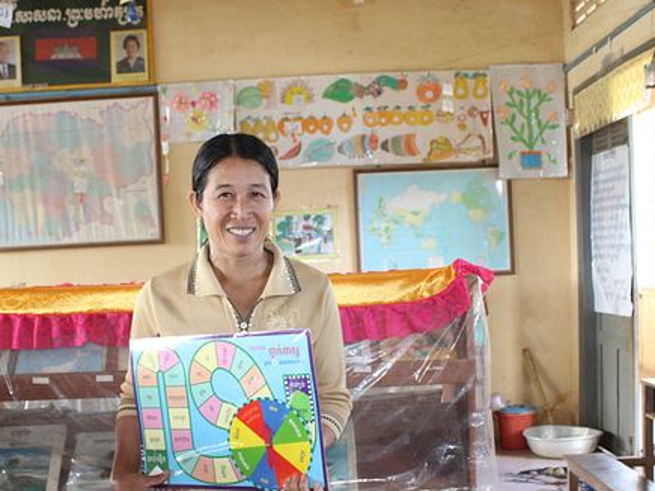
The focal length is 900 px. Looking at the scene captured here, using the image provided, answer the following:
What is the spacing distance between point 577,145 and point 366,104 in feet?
5.31

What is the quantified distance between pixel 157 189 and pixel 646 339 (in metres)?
3.74

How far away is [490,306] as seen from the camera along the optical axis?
7044mm

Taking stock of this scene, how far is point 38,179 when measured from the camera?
701cm

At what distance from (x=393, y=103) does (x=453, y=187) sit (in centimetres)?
80

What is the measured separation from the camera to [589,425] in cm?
672

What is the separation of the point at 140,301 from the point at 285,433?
418 mm

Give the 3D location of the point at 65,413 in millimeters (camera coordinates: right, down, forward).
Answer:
(-896, 573, 3005)

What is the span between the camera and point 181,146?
7031mm

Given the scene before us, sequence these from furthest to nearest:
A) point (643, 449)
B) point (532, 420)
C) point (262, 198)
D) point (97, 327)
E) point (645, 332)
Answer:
point (532, 420) → point (645, 332) → point (643, 449) → point (97, 327) → point (262, 198)

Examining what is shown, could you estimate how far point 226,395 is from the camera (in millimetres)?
1705

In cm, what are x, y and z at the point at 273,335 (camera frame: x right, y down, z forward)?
(-10, 17, 167)

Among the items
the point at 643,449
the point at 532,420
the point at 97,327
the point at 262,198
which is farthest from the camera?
the point at 532,420

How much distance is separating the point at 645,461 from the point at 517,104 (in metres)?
3.27

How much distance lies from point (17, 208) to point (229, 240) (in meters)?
5.75

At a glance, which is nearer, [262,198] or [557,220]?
[262,198]

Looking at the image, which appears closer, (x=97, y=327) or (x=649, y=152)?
(x=97, y=327)

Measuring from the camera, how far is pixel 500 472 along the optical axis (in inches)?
235

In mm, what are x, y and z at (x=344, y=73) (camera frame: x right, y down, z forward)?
(125, -1334, 7035)

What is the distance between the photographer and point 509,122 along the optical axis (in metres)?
6.97

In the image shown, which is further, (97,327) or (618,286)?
(618,286)

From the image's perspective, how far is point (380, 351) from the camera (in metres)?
2.85

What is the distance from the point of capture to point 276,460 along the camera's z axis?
1.69 m
